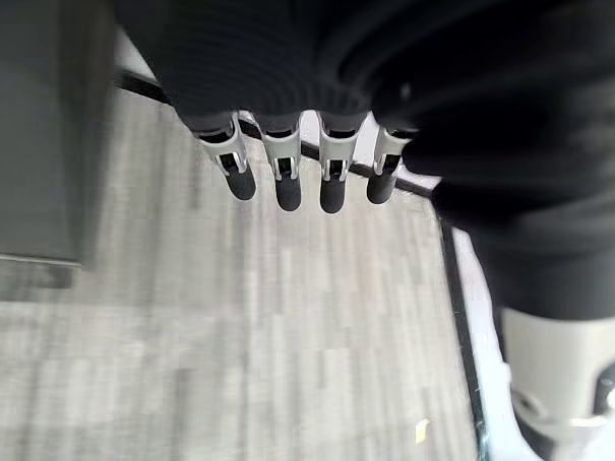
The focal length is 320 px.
Prompt: In terms of distance to the camera, which is greater: the spot at (367, 451) or the spot at (55, 416)?
Response: The spot at (367, 451)

Prompt: In terms of distance to the camera, which is greater: the spot at (98, 438) or the spot at (433, 387)?
Response: The spot at (433, 387)

Prompt: In terms of distance to the camera, which is greater: the spot at (132, 407) or the spot at (123, 237)?
Response: The spot at (123, 237)

Prompt: Depth of the spot at (328, 235) from the viewer? No need to be exact.
Response: 88 centimetres

Prompt: From the spot at (328, 235), how far is the spot at (132, 407)? No need to be exact.
Response: 58 centimetres

